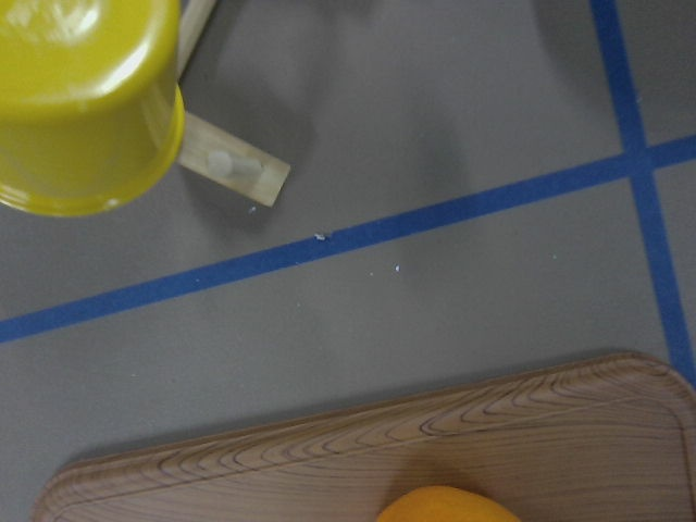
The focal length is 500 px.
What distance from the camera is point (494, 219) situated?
0.201m

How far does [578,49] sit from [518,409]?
0.141 meters

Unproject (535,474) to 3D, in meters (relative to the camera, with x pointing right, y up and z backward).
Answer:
(0.074, -0.084, -0.200)

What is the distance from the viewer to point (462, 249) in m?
0.204

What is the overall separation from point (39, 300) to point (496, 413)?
0.640 ft

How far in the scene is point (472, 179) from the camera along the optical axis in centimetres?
20.0

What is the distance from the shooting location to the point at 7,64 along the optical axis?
100mm

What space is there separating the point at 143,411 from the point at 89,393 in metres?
0.025

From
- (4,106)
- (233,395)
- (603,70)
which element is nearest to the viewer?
(4,106)

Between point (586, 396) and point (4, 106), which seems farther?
point (586, 396)

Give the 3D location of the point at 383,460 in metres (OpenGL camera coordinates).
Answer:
(0.014, -0.079, -0.202)

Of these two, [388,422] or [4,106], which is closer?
[4,106]

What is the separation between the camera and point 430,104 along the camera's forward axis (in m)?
0.197

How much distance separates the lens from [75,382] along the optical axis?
0.218 metres

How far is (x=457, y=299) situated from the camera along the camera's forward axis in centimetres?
20.6

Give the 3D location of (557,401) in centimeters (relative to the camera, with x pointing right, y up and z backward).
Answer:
(8.2, -5.4, -19.7)

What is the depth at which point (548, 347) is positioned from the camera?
0.678 feet

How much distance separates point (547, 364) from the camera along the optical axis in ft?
0.681

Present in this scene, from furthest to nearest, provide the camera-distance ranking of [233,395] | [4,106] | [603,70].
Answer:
[233,395]
[603,70]
[4,106]

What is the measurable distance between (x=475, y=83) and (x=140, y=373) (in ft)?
0.598

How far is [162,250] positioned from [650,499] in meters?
0.220

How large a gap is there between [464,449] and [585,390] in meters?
0.052

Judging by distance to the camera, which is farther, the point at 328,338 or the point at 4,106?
the point at 328,338
